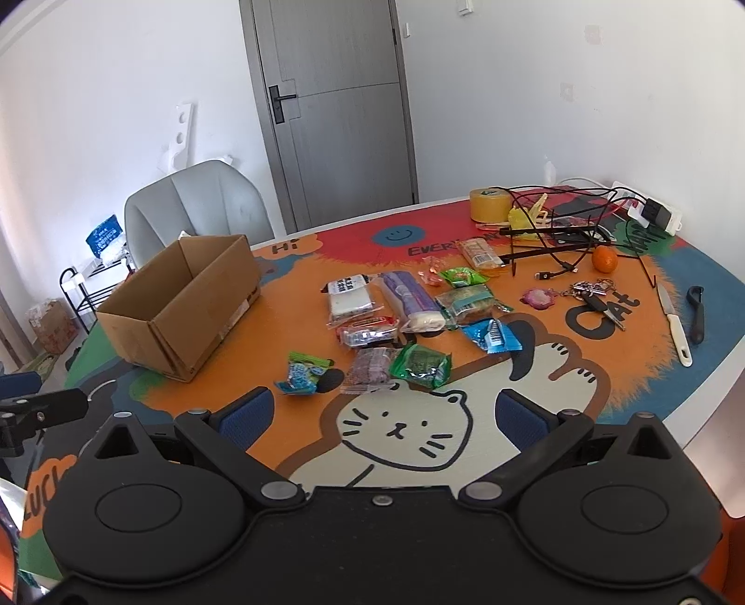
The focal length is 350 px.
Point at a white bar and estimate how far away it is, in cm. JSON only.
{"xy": [350, 300], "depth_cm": 43.7}
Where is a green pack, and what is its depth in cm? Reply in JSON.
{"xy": [420, 366], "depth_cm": 31.9}
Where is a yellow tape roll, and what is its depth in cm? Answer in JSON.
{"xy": [489, 205], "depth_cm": 60.7}
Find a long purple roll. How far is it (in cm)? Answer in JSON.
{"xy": [410, 300], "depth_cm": 40.0}
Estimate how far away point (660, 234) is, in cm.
53.7
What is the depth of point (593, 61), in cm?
57.7
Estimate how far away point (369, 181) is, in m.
2.09
